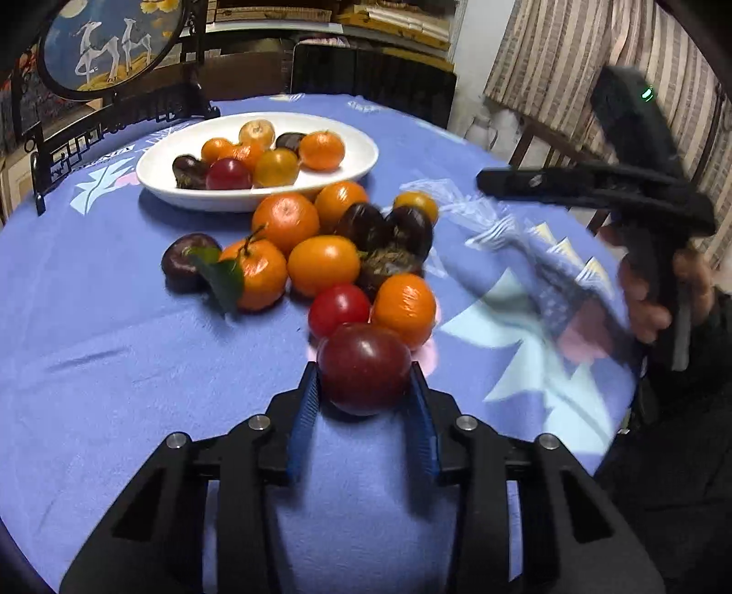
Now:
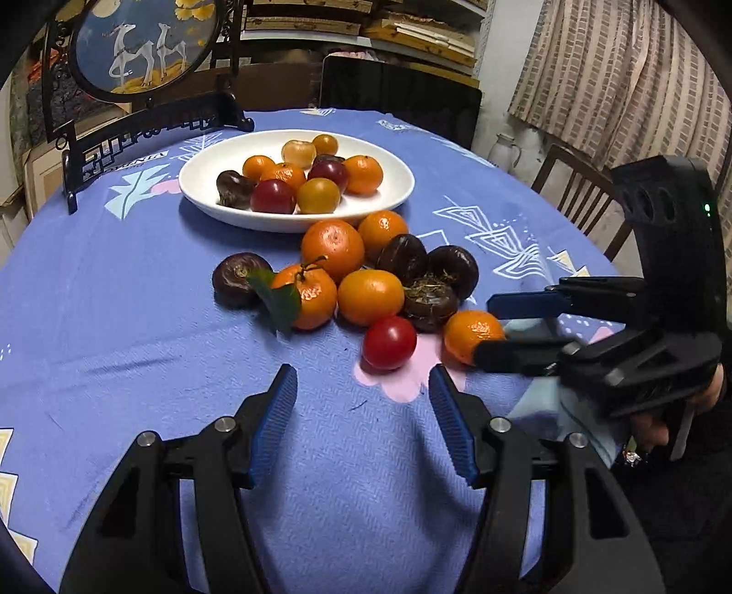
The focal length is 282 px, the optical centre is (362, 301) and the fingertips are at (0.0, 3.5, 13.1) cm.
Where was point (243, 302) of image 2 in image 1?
[192, 285]
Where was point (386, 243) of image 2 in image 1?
[342, 213]
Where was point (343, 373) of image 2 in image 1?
[294, 354]
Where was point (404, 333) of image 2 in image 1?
[354, 301]
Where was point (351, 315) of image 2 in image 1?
[301, 289]
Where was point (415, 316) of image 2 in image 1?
[374, 288]
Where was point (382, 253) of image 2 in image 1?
[339, 224]
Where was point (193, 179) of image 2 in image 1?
[150, 167]
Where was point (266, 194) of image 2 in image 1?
[221, 174]
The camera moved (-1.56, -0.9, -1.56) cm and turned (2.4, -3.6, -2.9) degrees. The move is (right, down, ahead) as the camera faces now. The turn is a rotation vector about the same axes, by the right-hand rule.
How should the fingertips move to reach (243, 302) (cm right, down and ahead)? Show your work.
In image 1: (192, 285)
Lens distortion: too large to triangulate
Depth ≈ 16.7 cm
Right of the camera ≈ -7.5 cm
Down from the camera ≈ 0.1 cm
Offset = (right, down, depth) - fingertips = (-7.5, 0.1, 16.7) - (0.0, 3.5, 13.1) = (-7.5, -3.4, 3.6) cm
Would closing now pinch that exact spot? no
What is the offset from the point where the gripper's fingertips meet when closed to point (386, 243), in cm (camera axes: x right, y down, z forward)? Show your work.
In image 1: (342, 213)
Lens distortion: small
Without the rotation = (342, 213) rotated by (-2.4, 3.6, 2.9) degrees = (364, 226)
Parallax in x = 364 - 386 = -22 px
Pixels from centre = 364 - 362 = 2 px
Depth = (focal length · move right - pixels from centre · move ahead) / parallax = (282 · (-1.56) - 2 · (-1.56)) / (-22) = (-439.92 - (-3.12)) / (-22) = -436.8 / (-22) = 19.9 cm
Right of the camera = (x - centre x) · depth / focal length = (386 - 362) · 19.9 / 282 = 1.7 cm
Down from the camera = (y - centre y) · depth / focal length = (243 - 301) · 19.9 / 282 = -4.1 cm
Offset = (right, down, depth) - fingertips = (1.7, -4.1, 19.9) - (0.0, 3.5, 13.1) = (1.7, -7.6, 6.8) cm
Would closing now pinch that exact spot? no
